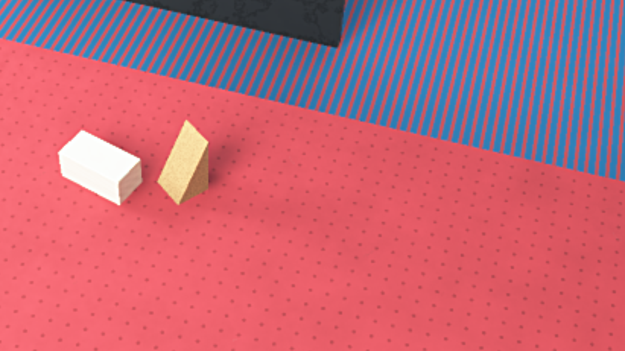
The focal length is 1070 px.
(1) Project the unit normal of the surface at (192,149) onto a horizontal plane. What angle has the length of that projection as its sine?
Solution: 62 degrees
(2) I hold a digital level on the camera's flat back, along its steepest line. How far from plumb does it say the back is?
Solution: 49 degrees
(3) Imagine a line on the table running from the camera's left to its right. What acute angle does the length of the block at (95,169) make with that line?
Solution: 30 degrees
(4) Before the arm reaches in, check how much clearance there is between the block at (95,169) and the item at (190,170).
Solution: 17mm
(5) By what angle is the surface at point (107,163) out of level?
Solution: 0 degrees
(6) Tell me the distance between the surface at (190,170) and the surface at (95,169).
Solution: 101mm
